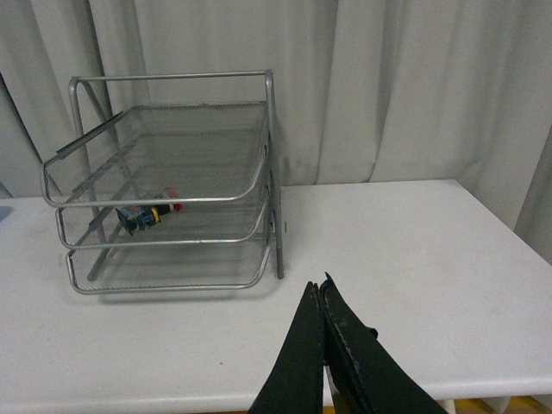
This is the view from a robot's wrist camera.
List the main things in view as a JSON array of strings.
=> ["three-tier wire mesh rack", "small dark item with red and yellow parts", "white tabletop", "pale curtain", "black gripper fingers"]
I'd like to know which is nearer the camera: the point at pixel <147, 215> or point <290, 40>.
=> The point at pixel <147, 215>.
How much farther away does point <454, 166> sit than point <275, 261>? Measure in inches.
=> 7.7 in.
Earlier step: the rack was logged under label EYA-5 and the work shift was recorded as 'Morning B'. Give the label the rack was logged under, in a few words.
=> EYA-5
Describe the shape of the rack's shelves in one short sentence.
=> The shelves are flat rectangles with rounded front corners.
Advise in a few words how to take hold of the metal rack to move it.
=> Grip the frame, not the mesh
